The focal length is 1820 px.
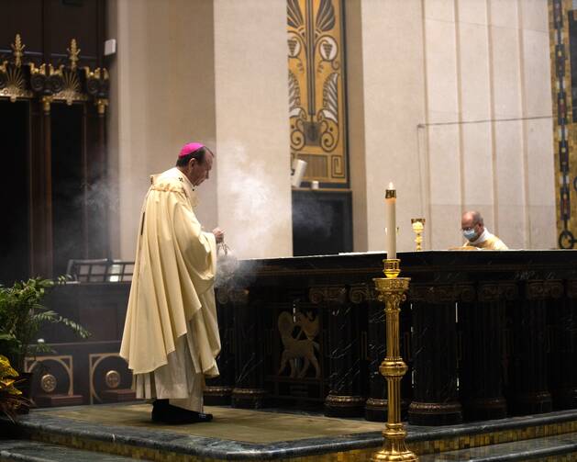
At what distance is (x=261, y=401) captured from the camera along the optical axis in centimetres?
1353

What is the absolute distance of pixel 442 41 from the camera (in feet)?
72.2

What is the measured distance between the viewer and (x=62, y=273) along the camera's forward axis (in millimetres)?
18605

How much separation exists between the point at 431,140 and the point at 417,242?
27.7 feet

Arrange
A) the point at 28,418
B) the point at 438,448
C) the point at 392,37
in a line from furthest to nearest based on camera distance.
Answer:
the point at 392,37 > the point at 28,418 > the point at 438,448

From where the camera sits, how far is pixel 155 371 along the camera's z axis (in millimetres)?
11722

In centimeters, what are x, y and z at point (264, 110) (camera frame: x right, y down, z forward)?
(-25, -127, 1920)

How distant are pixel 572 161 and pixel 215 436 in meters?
12.6

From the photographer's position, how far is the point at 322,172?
20.8 m

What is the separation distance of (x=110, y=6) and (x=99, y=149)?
5.01 feet

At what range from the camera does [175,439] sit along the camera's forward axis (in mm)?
10583

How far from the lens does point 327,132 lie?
20920 millimetres

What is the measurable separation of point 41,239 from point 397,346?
9870 mm

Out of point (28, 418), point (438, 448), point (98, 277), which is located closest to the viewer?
point (438, 448)

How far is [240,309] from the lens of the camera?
13778 mm

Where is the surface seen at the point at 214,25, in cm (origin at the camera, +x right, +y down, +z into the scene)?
(-76, -211, 1869)

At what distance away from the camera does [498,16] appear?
2251 cm

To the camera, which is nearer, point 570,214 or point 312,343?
point 312,343

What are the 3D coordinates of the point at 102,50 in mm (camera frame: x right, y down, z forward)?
(-1968, -1900, 19245)

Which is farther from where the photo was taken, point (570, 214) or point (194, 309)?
point (570, 214)

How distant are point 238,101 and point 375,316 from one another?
286 inches

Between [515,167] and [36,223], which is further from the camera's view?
[515,167]

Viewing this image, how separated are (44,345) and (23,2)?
233 inches
